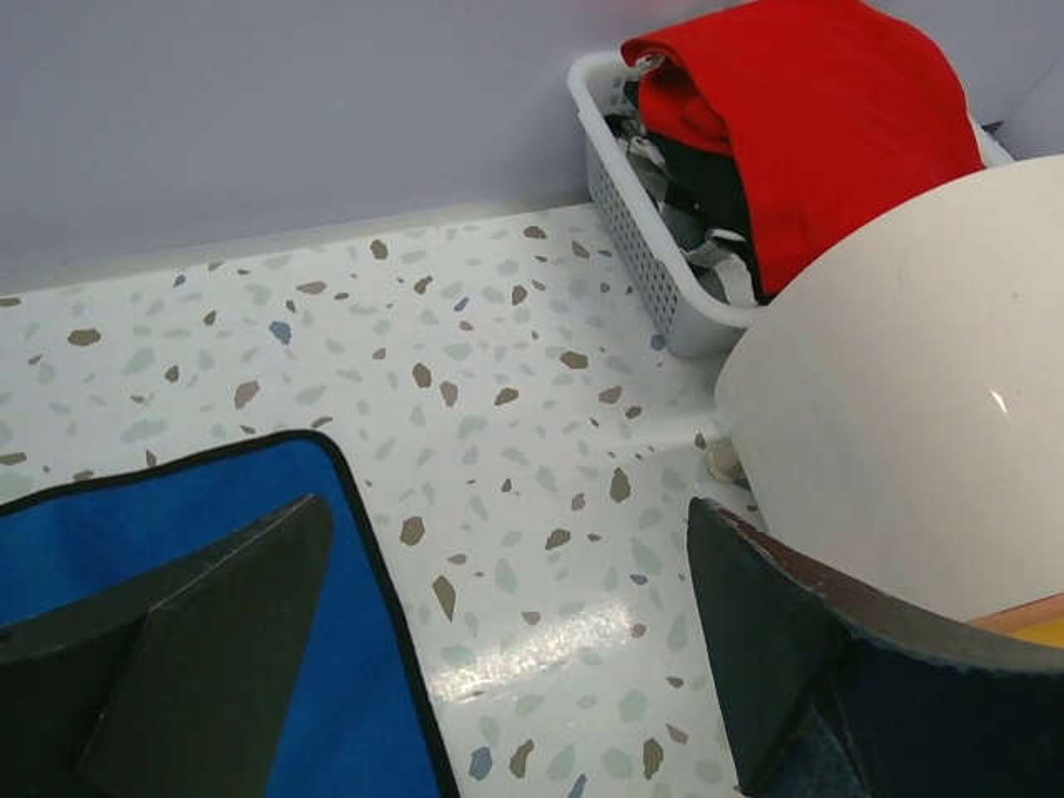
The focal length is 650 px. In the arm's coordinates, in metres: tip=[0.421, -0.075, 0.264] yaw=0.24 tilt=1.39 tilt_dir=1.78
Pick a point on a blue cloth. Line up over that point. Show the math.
Blue cloth: at (168, 517)
Going straight down, the gripper lands at: (455, 679)
Gap right in the image ≈ -0.171 m
Gap up in the image ≈ 0.082 m
Image right, in the arm's axes = (cos(yaw), sin(yaw)) = (cos(0.24), sin(0.24)) = (0.971, 0.238)
Image up, in the arm's axes = (-sin(yaw), cos(yaw)) = (-0.238, 0.971)
Move = gap right × image right + gap up × image up = -0.171 × (0.971, 0.238) + 0.082 × (-0.238, 0.971) = (-0.186, 0.039) m
Goal = tip + move = (0.421, -0.075) + (-0.186, 0.039) = (0.235, -0.036) m
Distance to move = √((-0.186)² + 0.039²) = 0.190 m
Lined up to begin with (within 0.02 m)? 0.190 ≥ 0.02, so no
